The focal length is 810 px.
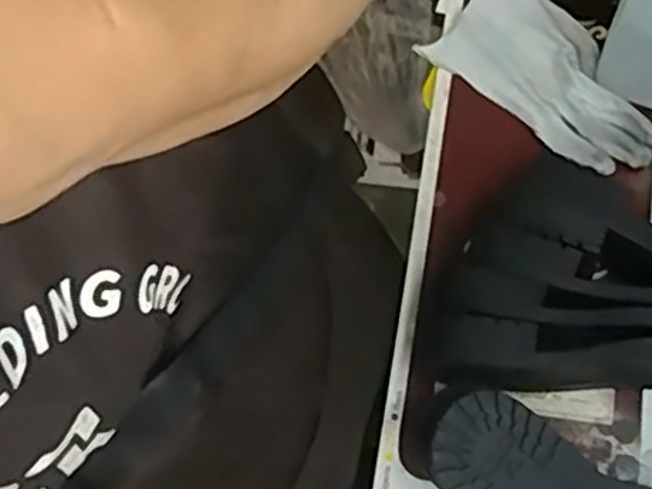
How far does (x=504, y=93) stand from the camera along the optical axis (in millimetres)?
520

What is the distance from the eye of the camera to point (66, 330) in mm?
220

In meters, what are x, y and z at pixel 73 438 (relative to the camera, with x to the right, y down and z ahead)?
(-0.069, 0.054, 0.238)

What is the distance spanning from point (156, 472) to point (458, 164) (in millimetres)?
291

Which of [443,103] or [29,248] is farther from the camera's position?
[443,103]

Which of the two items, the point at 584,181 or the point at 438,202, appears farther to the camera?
the point at 438,202

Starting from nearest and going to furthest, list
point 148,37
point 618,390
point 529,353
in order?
1. point 148,37
2. point 529,353
3. point 618,390

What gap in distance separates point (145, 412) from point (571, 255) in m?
0.244

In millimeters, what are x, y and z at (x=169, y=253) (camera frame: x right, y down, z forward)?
(-46, 3, 253)

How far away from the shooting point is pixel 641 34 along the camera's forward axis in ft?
1.438

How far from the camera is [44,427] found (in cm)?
22.3

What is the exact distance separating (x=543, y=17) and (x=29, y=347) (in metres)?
0.414

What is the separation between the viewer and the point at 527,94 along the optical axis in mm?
520

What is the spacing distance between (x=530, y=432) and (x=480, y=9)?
28.3cm

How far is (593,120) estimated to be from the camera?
0.499m

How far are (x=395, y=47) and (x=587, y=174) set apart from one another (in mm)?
713

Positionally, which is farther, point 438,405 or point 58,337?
point 438,405

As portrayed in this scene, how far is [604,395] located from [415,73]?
73.6cm

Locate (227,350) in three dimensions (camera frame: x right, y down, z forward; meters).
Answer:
(-0.037, 0.041, 0.322)

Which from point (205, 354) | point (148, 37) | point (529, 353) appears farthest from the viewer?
point (529, 353)

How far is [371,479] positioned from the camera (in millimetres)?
473

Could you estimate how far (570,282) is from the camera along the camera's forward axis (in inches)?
16.77

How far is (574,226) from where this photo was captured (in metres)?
0.434
